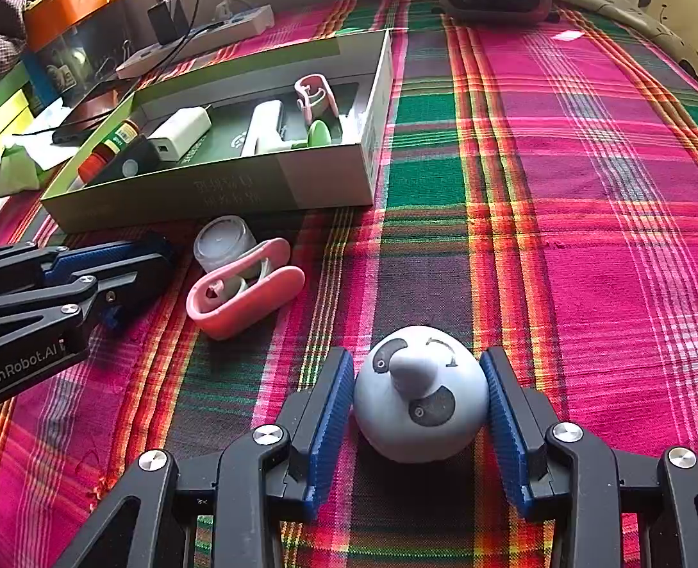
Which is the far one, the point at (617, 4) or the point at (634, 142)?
the point at (617, 4)
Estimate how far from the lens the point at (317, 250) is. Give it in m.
0.171 meters
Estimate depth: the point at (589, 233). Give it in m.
0.143 meters
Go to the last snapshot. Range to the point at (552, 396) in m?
0.110 meters
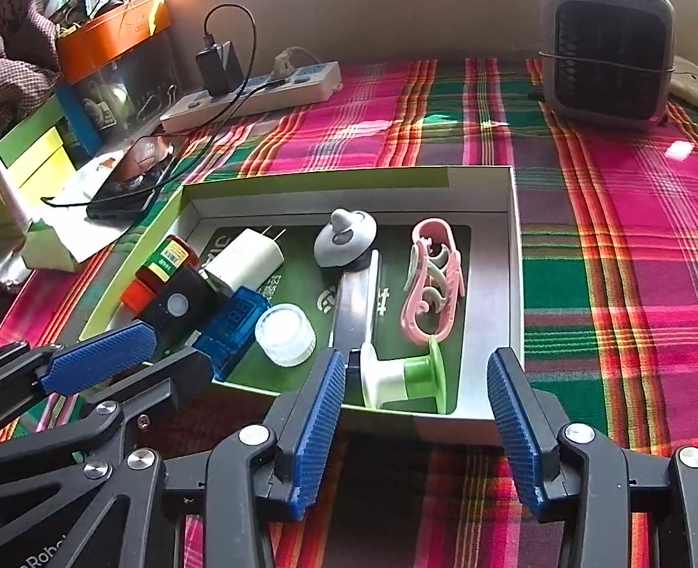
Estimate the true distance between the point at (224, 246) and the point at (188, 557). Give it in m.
0.201 meters
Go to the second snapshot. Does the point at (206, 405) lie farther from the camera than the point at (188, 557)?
yes
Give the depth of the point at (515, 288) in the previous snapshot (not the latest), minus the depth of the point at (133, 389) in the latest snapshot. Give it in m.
0.025 meters
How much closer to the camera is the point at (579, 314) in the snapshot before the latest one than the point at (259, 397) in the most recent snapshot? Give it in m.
0.031 meters
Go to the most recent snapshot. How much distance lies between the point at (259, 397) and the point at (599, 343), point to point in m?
0.155 meters
